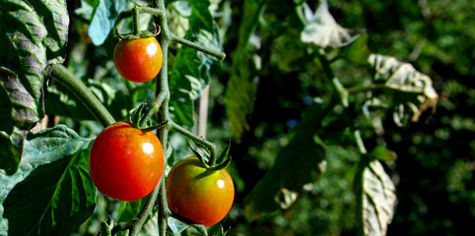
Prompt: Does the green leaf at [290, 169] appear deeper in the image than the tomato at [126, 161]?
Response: yep

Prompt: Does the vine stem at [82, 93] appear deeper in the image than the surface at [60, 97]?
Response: nope

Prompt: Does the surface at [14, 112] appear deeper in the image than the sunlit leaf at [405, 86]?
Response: nope

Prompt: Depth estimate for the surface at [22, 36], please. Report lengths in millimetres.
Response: 247 mm

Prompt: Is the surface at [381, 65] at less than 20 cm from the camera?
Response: nope

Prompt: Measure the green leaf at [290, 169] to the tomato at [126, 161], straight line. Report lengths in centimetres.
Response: 19.9 cm

